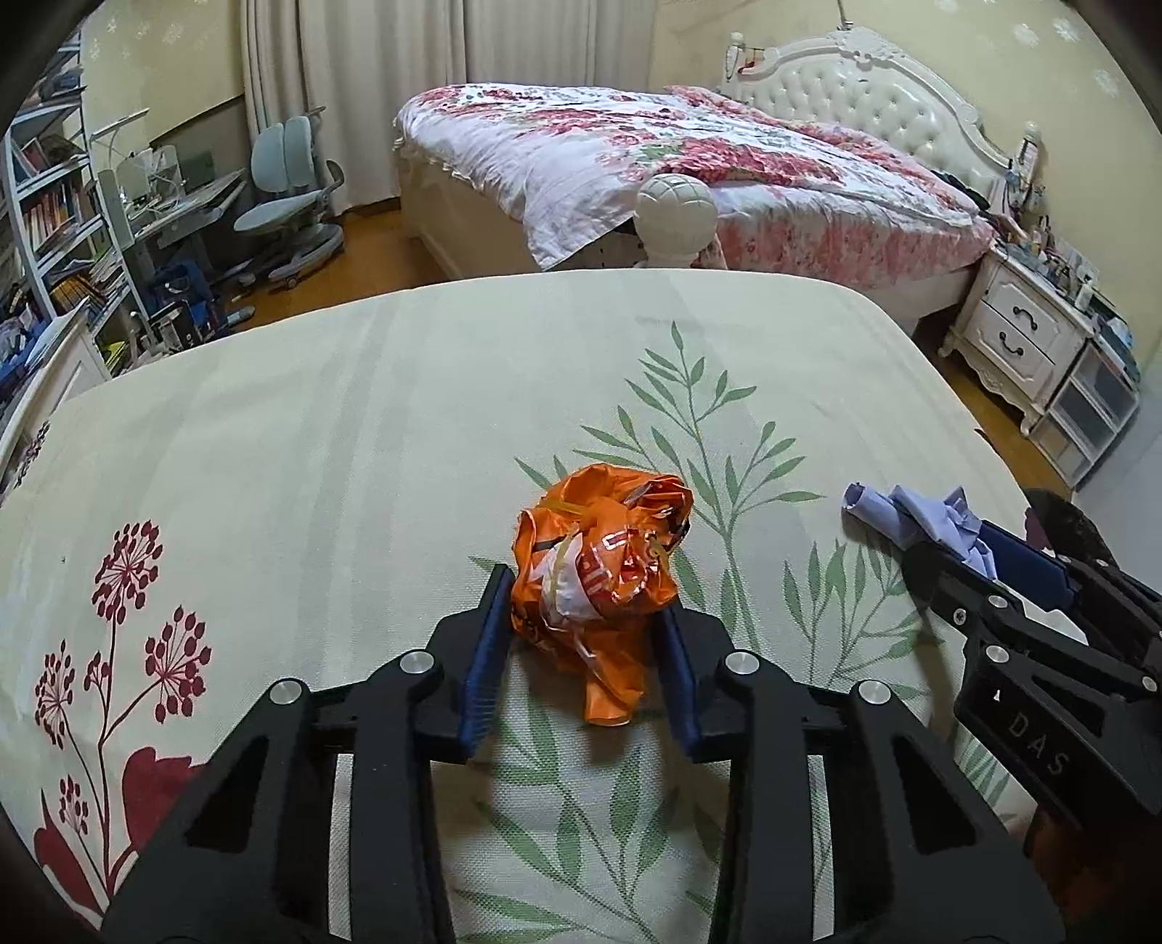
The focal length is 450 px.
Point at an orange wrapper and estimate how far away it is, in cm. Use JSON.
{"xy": [595, 545], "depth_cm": 9.1}
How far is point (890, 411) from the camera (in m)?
0.181
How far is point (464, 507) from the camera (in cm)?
14.1
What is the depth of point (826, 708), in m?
0.068
